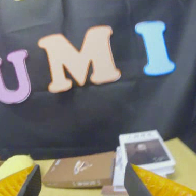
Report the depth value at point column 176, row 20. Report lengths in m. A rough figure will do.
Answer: approximately 0.81 m
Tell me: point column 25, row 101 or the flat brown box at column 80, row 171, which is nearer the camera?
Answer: the flat brown box at column 80, row 171
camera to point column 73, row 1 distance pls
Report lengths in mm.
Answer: approximately 812 mm
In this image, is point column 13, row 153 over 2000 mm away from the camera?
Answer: no
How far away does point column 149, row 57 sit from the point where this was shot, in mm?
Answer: approximately 856 mm
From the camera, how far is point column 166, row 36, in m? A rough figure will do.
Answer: approximately 0.83 m
